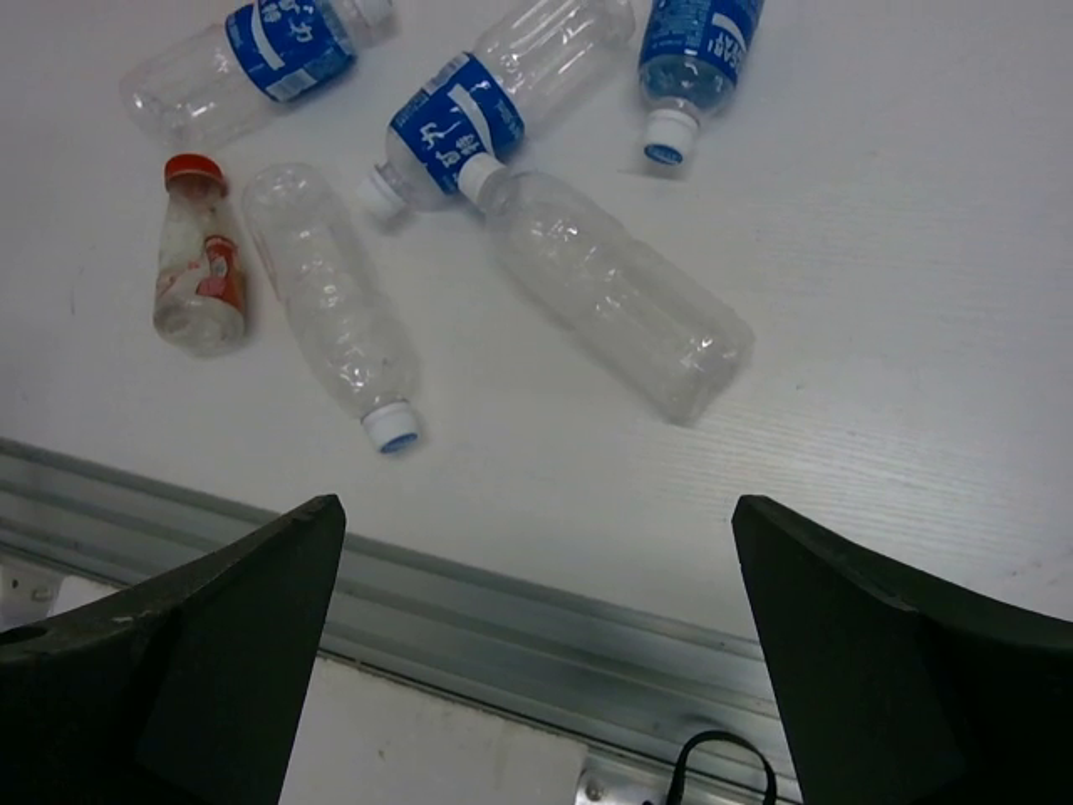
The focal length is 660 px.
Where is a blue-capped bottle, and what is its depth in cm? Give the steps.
Location: (698, 41)
Opposite edges: (641, 61), (734, 88)
Size in the image = sqrt((734 - 641)**2 + (88 - 61)**2) = 97 px
Actual size ~ 5.9 cm
Depth = focal length * actual size / size in the image = 660 * 5.9 / 97 = 40.1 cm
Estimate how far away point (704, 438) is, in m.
0.392
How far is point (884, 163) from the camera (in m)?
0.392
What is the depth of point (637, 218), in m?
0.426
